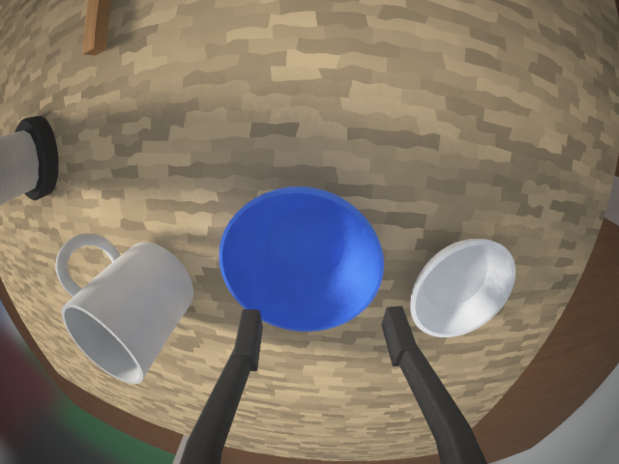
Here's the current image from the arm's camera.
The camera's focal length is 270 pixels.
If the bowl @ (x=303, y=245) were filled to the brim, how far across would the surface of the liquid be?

94 mm

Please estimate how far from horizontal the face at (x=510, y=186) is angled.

0°

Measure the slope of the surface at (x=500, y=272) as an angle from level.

58°

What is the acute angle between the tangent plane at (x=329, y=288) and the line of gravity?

47°

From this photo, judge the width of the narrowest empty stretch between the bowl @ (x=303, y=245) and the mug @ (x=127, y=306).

57 mm

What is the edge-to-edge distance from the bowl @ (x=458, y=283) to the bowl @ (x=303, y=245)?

29 mm

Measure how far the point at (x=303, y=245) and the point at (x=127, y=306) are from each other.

128 mm

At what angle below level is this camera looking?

65°

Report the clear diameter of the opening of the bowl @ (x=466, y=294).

80 mm

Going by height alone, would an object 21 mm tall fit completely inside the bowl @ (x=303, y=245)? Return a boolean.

true

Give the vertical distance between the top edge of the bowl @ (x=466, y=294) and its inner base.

20 mm

